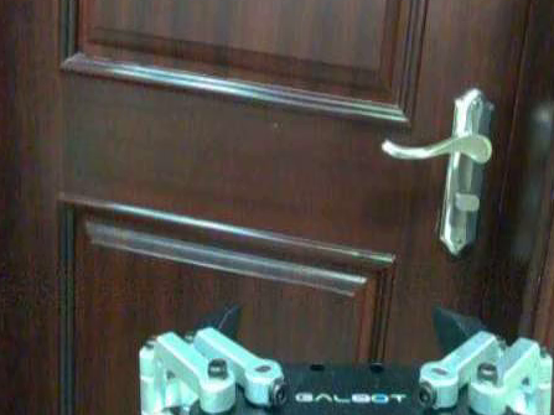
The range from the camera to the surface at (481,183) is 18.1 inches.
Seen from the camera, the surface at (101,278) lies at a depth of 23.4 inches.
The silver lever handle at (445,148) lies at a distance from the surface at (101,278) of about 18.7 inches.
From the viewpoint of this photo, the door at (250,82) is 20.0 inches away.
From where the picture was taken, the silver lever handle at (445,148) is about 16.8 inches away.
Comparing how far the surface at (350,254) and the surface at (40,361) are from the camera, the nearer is the surface at (350,254).
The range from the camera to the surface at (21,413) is 25.9 inches.
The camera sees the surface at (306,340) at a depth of 21.8 inches.
